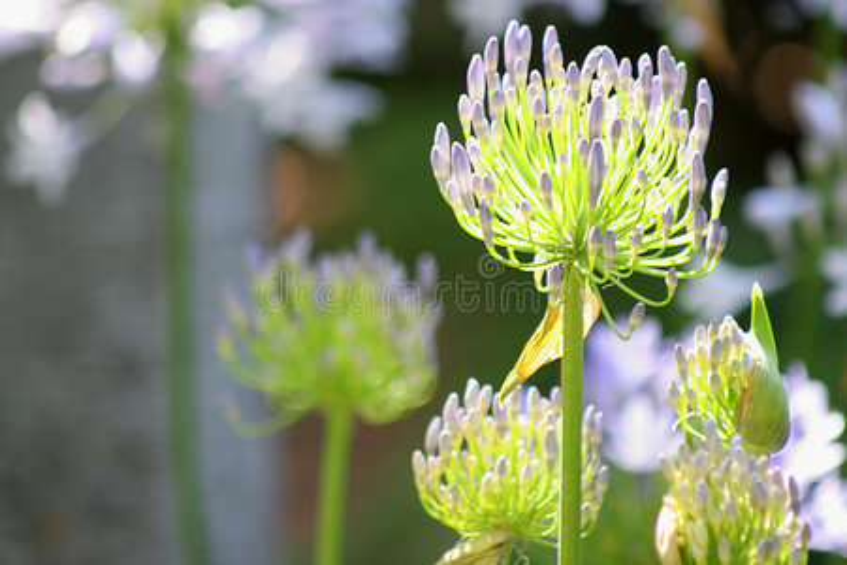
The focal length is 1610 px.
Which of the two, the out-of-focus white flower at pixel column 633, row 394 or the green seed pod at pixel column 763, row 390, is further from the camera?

I'd go with the out-of-focus white flower.

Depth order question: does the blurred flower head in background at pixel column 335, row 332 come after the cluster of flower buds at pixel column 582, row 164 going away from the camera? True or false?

true

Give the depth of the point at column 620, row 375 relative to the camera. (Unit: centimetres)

Around 81.0 cm.

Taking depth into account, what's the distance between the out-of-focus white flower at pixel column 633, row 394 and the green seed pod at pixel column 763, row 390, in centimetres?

Just about 22.5 cm.

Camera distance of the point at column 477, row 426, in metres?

Close to 0.630 m.

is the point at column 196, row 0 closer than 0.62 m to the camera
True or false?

false

